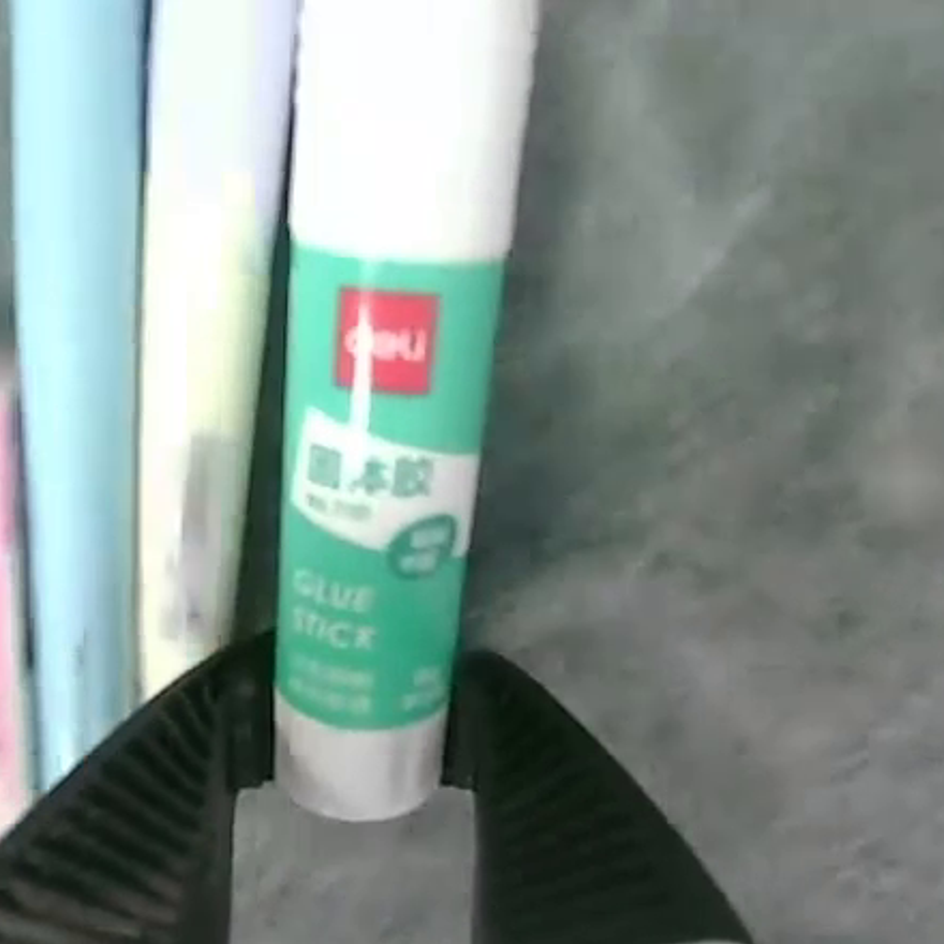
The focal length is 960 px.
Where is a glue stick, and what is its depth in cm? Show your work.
Pixel: (380, 430)
Opposite edges: (285, 399), (484, 413)
Size in the image = sqrt((484 - 285)**2 + (413 - 399)**2) = 199 px
True size ~ 1.9 cm
Depth = focal length * true size / size in the image = 960 * 1.9 / 199 = 9.2 cm
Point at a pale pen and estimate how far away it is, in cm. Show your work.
Pixel: (204, 385)
Opposite edges: (142, 342), (260, 349)
Size in the image = sqrt((260 - 142)**2 + (349 - 342)**2) = 118 px
True size ~ 1.2 cm
Depth = focal length * true size / size in the image = 960 * 1.2 / 118 = 9.8 cm
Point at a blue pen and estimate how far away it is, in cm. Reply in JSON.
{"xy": [76, 325], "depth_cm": 9.9}
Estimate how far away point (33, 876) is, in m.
0.087
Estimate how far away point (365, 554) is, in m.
0.094
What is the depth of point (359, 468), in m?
0.090
